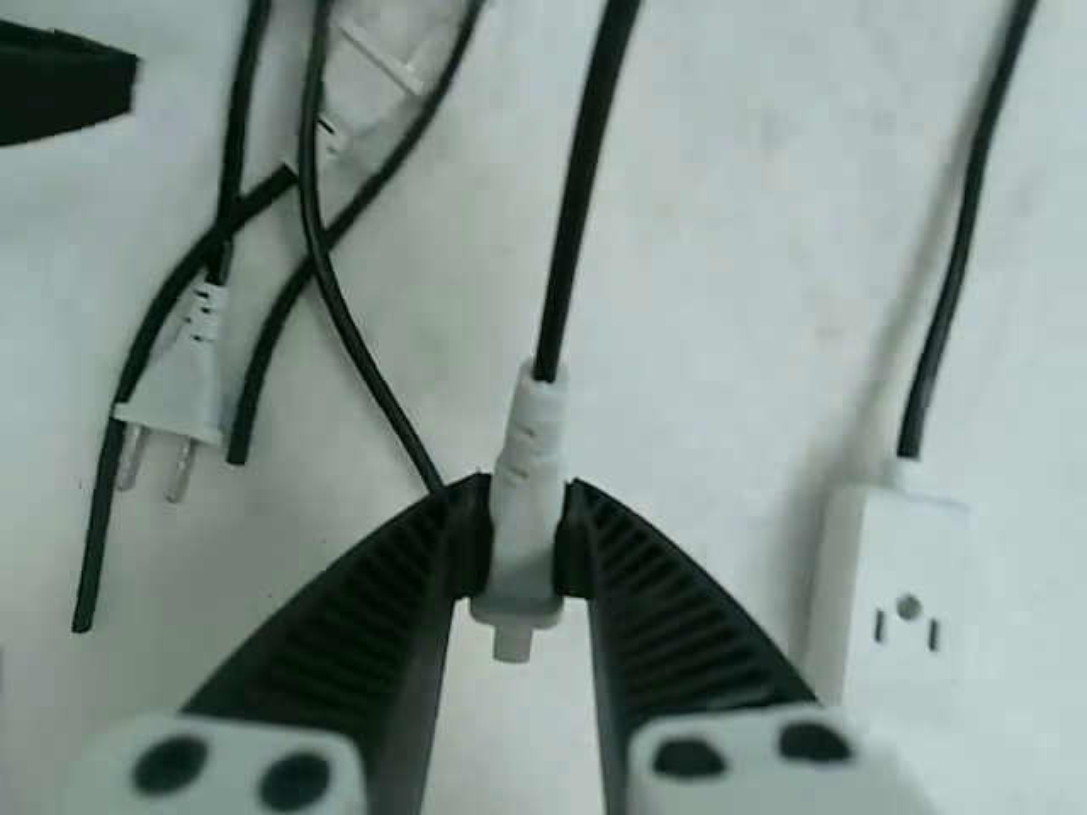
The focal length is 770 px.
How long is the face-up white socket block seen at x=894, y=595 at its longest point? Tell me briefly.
Approximately 0.051 m.
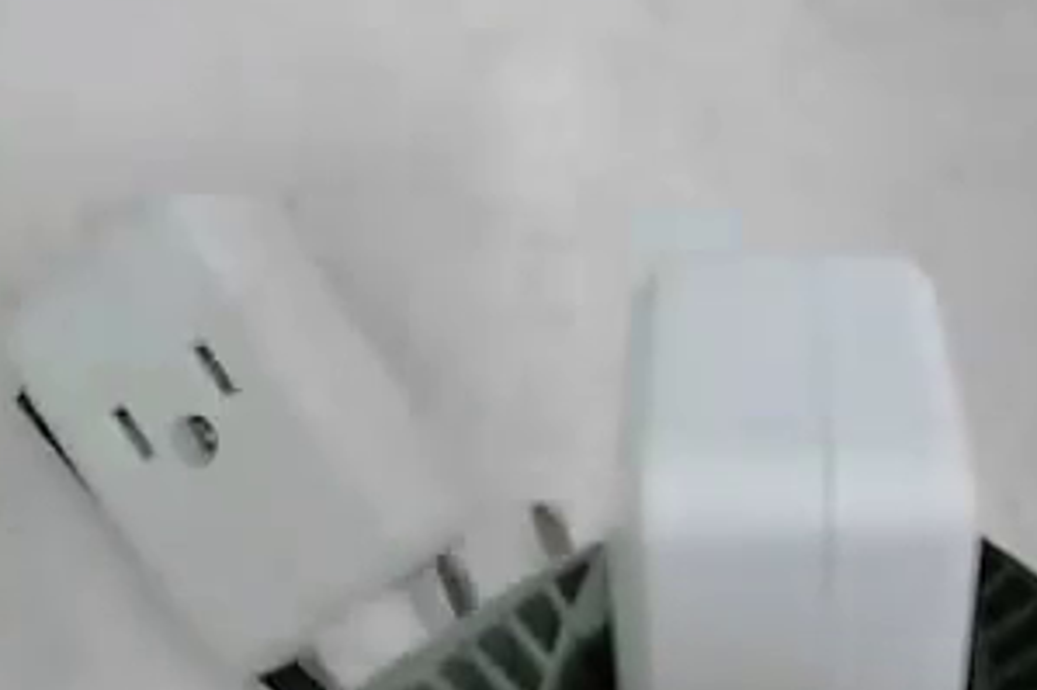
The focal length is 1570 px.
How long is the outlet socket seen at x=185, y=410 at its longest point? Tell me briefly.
Approximately 0.050 m.
